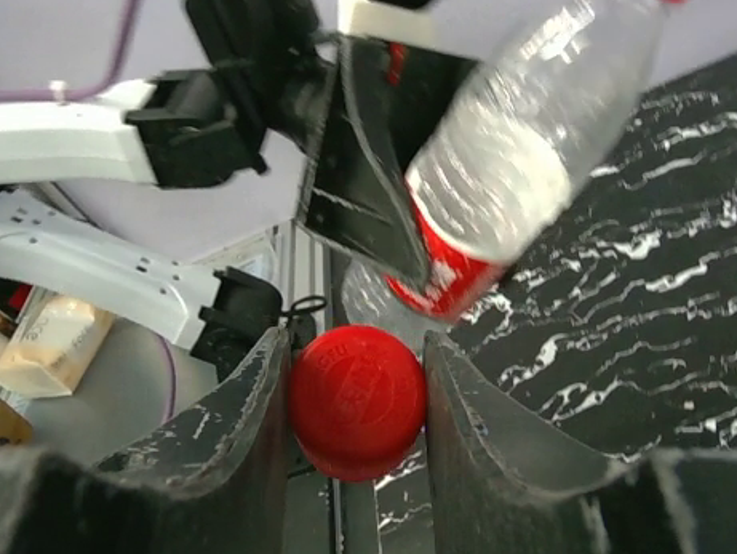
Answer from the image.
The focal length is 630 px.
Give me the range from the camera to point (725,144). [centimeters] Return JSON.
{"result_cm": 62.3}
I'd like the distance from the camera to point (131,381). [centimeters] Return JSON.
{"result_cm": 79.4}
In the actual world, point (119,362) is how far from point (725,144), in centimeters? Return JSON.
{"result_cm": 76.6}
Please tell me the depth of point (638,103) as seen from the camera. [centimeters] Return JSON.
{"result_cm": 72.7}
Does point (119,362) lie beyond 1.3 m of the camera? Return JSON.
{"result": false}
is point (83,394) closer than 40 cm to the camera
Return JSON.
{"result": false}
